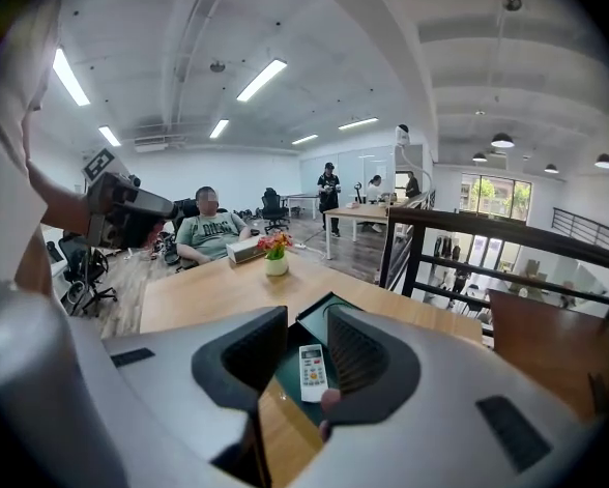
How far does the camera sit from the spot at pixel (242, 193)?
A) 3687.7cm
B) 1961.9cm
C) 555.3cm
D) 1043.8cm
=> C) 555.3cm
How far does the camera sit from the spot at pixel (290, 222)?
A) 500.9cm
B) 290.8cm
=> A) 500.9cm
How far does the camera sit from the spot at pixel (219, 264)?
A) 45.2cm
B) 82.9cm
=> B) 82.9cm
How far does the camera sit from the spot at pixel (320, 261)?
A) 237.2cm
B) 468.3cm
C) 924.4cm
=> A) 237.2cm
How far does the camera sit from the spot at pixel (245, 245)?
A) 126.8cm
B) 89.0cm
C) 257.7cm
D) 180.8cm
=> B) 89.0cm
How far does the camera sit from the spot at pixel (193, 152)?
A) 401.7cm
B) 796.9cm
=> A) 401.7cm
